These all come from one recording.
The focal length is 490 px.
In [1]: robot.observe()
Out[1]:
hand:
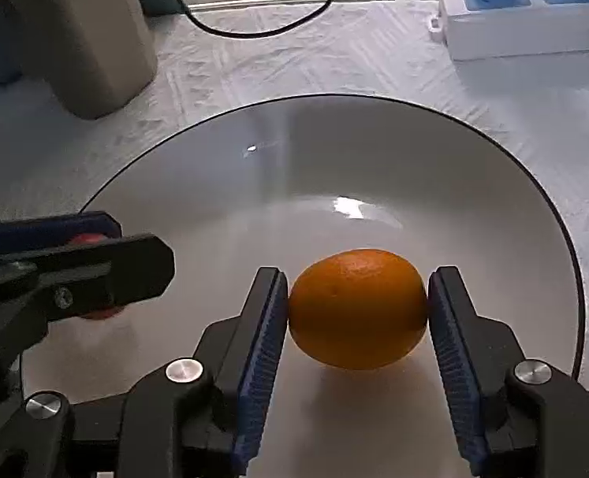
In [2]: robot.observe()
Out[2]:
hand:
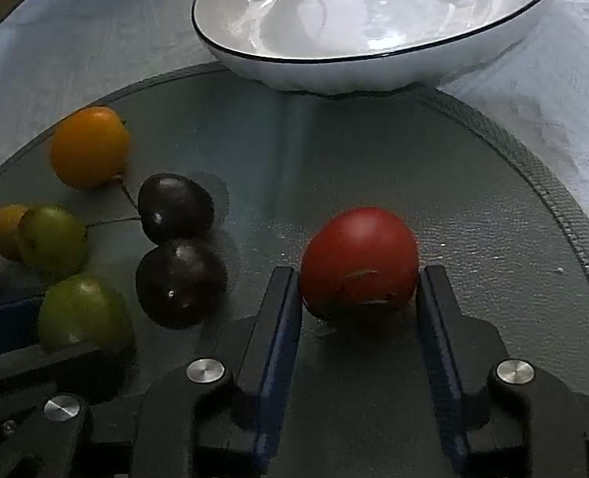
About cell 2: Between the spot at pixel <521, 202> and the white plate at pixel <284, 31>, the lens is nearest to the spot at pixel <521, 202>.
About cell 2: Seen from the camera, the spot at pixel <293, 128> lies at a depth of 0.185 metres.
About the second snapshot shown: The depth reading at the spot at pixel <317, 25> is 0.217 metres.
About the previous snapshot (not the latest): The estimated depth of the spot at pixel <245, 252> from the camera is 0.182 metres.
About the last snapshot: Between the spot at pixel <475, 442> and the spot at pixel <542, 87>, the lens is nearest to the spot at pixel <475, 442>.
